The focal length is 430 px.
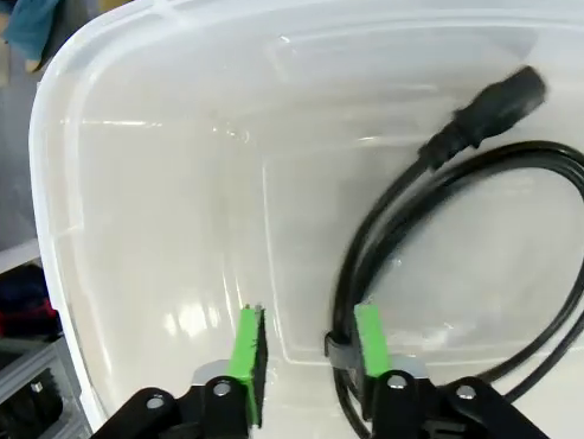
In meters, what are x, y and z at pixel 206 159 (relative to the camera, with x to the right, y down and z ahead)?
(-0.041, -0.029, 0.204)

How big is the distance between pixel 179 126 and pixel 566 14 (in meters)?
0.154

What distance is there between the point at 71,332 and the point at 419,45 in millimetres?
156

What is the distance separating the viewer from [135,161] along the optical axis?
0.503ft

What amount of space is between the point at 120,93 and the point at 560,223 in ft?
0.675

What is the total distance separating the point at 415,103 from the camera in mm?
189

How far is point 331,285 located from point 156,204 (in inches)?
3.85

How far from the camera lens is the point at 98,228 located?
13.6 cm

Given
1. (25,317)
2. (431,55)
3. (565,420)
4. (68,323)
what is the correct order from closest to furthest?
(68,323) < (431,55) < (565,420) < (25,317)

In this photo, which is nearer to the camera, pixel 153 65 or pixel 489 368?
pixel 153 65

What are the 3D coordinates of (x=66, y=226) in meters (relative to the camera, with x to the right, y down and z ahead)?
(-0.071, 0.002, 0.123)

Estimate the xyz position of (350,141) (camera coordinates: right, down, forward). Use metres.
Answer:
(0.027, -0.037, 0.201)

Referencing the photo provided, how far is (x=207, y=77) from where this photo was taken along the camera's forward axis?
15.6cm

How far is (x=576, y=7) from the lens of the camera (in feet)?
0.311

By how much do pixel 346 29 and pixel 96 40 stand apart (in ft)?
0.247

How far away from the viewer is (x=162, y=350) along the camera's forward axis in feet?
0.554

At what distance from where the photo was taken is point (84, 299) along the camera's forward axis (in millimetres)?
129

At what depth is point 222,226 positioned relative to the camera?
0.709 ft

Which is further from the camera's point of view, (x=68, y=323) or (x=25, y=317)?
(x=25, y=317)

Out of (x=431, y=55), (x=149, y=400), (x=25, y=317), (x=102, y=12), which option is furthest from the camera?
(x=25, y=317)

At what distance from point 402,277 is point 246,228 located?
8.3 cm

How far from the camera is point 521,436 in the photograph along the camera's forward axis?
7.9 centimetres

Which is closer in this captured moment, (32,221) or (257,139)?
(257,139)
